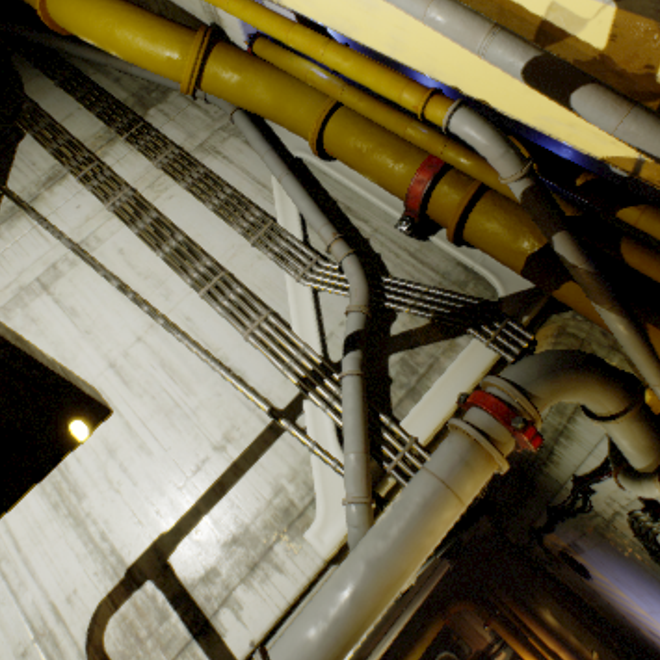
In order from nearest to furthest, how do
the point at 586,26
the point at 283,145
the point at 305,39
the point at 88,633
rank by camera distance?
the point at 586,26, the point at 305,39, the point at 88,633, the point at 283,145

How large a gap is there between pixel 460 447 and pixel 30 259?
6159 millimetres

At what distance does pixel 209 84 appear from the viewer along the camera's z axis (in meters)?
7.48

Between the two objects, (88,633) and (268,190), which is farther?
(268,190)

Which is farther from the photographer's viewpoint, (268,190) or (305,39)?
(268,190)

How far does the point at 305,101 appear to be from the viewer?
285 inches

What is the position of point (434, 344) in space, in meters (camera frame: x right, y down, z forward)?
(1.13, 0.11, 6.66)

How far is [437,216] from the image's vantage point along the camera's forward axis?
6636 millimetres

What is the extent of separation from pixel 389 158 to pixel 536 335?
260 cm

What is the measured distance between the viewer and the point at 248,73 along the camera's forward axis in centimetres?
734

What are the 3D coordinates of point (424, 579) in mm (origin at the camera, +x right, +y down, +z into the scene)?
(2352, 6078, 16302)

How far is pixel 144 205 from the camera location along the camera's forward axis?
26.1 feet

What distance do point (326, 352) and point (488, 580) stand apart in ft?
57.3

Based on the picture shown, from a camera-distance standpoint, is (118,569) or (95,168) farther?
(95,168)

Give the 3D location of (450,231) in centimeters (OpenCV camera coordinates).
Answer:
(132, -111, 646)

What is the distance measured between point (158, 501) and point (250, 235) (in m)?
3.20

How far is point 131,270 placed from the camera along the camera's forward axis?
25.3 ft

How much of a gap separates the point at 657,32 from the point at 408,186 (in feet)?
11.3

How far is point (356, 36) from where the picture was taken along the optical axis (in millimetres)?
5536

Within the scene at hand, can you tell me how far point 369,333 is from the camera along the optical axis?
6.83 metres

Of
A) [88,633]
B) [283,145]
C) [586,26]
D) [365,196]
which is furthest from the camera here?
[283,145]

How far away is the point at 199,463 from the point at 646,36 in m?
5.53

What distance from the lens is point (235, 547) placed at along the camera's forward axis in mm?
6157
